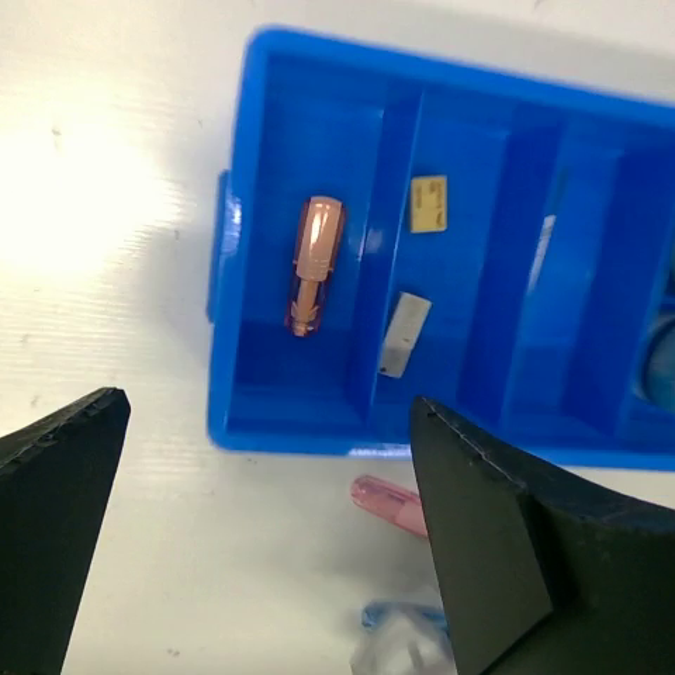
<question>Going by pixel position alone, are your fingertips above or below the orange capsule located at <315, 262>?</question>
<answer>below</answer>
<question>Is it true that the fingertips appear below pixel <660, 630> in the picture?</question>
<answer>no</answer>
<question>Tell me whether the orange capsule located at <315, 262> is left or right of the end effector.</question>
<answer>right</answer>
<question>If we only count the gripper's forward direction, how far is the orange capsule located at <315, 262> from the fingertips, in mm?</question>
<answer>161 mm</answer>
